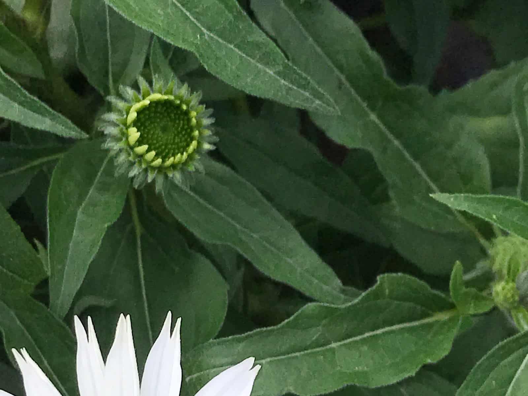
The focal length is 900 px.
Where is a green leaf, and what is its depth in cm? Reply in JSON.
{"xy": [252, 231], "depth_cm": 25.9}
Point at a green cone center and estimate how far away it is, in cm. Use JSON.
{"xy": [164, 128], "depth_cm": 23.7}
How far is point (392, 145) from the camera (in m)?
0.280
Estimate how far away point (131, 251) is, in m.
0.285
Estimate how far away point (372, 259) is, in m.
0.345
